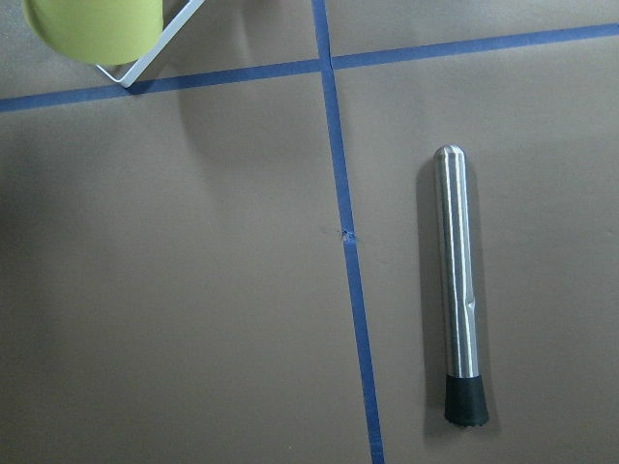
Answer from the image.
So how far away from us is pixel (x=508, y=143) in this picture? Roughly is fine.
Answer:
35 cm.
Pixel (x=532, y=381) closer than 17 cm to the lens?
Answer:
No.
If you stretched a string from pixel (x=72, y=156) straight to pixel (x=205, y=362), how long would it be? Roughly is fine.
Answer:
19 cm.
Camera-to-pixel (x=495, y=425) range? Roughly is fine.
Answer:
36 cm.
